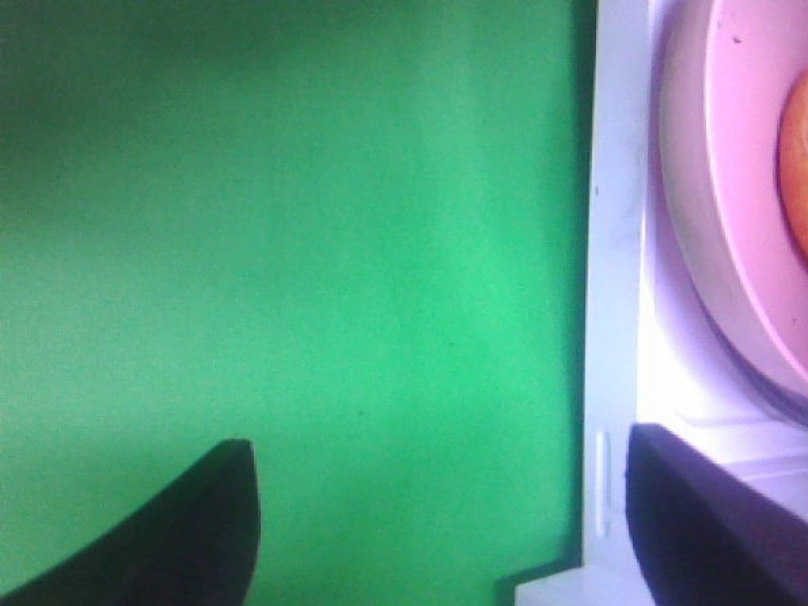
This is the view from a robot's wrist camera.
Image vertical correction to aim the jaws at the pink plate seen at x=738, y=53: up
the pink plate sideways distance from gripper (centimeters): 12.7 right
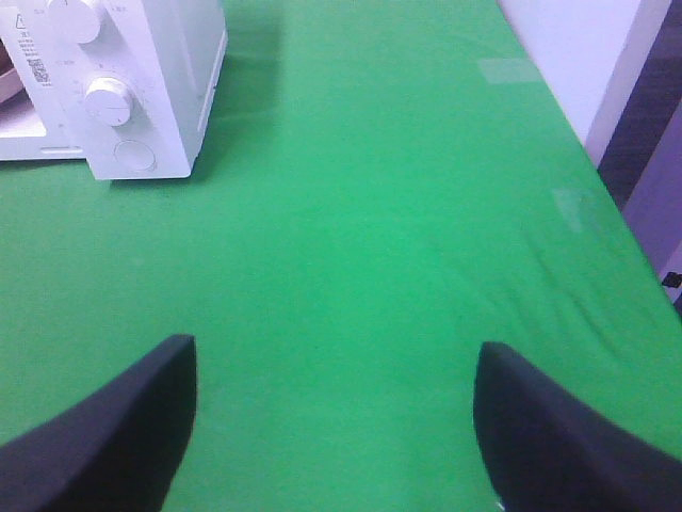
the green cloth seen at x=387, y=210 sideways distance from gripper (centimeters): 5.0 right
